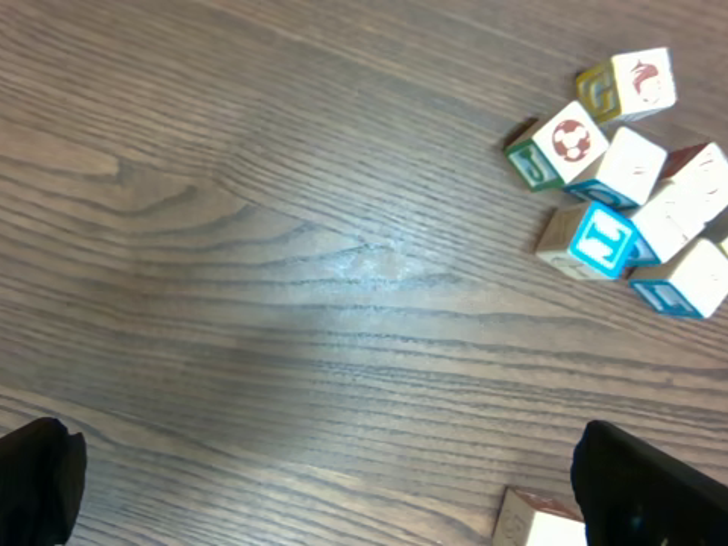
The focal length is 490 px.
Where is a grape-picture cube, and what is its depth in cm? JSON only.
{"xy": [563, 143], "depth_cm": 24.4}
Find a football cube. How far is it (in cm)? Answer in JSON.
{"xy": [624, 88], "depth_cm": 24.9}
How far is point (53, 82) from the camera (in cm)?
24.5
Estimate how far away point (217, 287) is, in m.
0.253
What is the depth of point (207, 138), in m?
0.254
